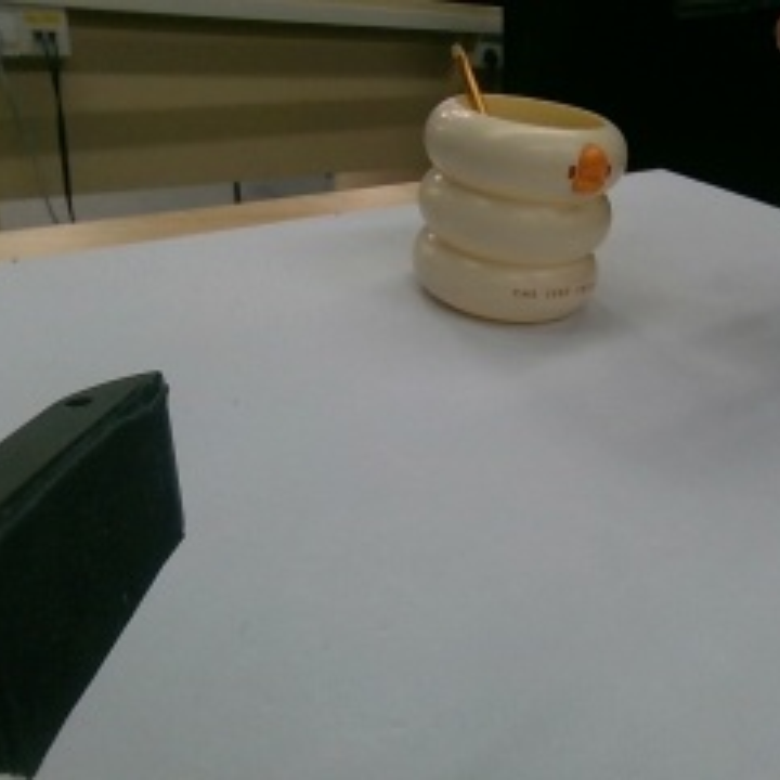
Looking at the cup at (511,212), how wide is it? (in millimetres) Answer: 98 millimetres
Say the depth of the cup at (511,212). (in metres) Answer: 0.339 metres
